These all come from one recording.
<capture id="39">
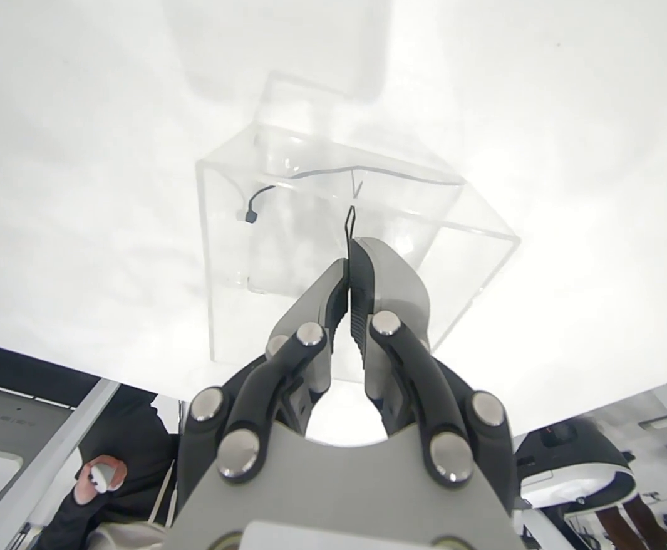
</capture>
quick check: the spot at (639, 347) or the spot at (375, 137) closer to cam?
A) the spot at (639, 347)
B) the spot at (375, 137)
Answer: B
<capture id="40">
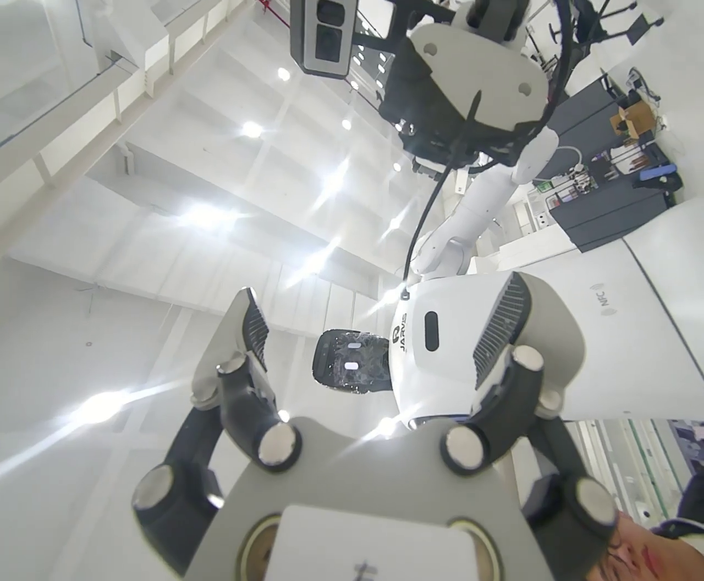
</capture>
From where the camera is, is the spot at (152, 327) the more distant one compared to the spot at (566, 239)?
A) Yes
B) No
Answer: B
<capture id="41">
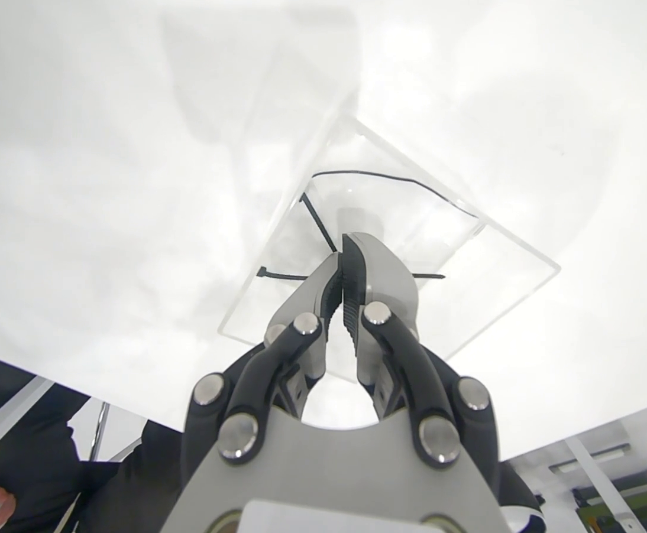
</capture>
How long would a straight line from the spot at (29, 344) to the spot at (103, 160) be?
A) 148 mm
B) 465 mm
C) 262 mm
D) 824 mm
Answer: A
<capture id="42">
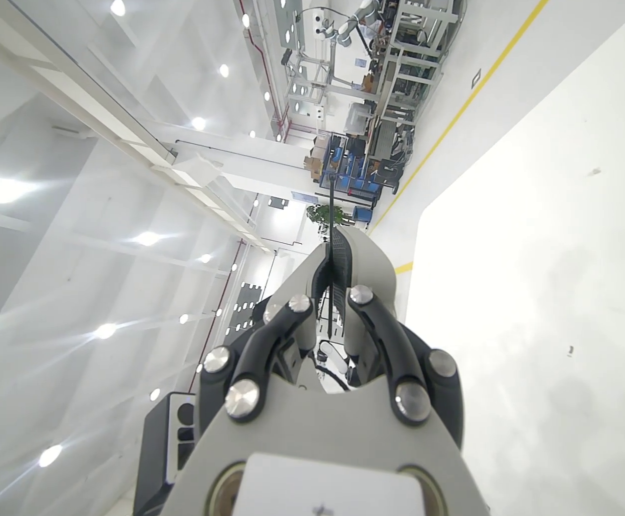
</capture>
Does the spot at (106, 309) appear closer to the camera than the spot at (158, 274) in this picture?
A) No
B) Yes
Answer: B
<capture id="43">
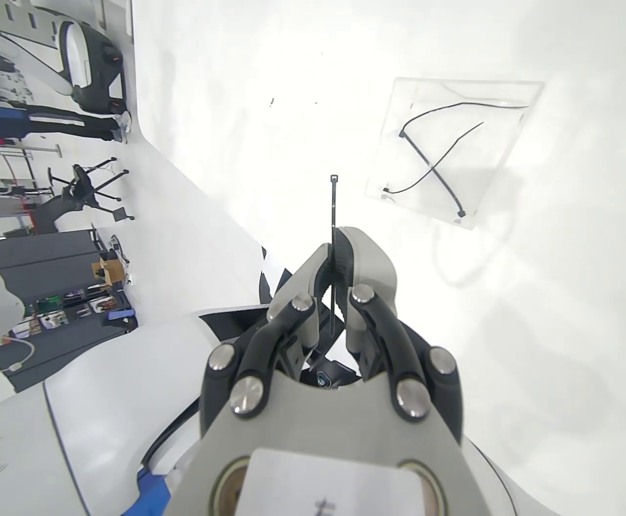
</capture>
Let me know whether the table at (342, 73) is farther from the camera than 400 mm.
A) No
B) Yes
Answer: A
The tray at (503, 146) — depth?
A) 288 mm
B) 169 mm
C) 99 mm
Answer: B
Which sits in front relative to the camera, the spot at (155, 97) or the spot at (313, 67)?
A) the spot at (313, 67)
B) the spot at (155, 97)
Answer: A
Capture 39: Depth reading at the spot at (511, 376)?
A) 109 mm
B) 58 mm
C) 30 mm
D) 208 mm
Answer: D
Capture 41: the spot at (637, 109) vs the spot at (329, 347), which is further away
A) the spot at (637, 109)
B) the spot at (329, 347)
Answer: B
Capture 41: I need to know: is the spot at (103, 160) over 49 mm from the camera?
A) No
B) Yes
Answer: B
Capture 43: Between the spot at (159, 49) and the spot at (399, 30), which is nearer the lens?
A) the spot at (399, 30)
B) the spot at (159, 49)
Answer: A
